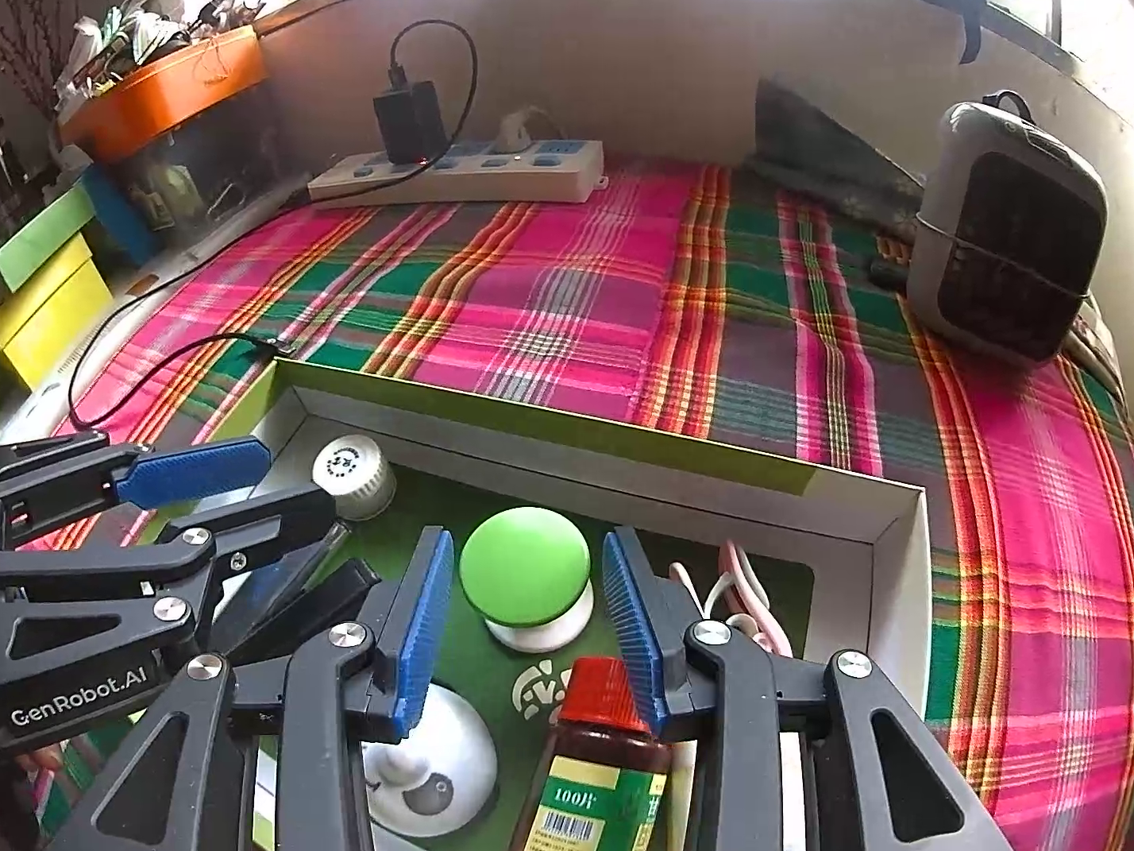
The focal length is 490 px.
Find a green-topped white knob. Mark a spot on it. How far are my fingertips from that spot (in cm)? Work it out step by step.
Where the fingertips would meet: at (527, 553), depth ≈ 12.9 cm
Green-topped white knob: at (527, 568), depth ≈ 11.8 cm
Ahead = object depth - fingertip depth = 11.8 - 12.9 = -1.1 cm
Right of the fingertips ≈ 0.0 cm
Down from the fingertips ≈ 0.1 cm
Straight-line distance = sqrt(ahead^2 + right^2 + down^2) = sqrt((-1.1)^2 + 0.0^2 + 0.1^2) = 1.1 cm
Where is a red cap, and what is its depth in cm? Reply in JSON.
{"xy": [603, 693], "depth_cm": 9.7}
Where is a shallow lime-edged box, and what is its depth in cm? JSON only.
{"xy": [567, 433], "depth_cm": 14.9}
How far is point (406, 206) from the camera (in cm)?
36.3
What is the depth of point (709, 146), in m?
0.343
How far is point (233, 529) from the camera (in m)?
0.110
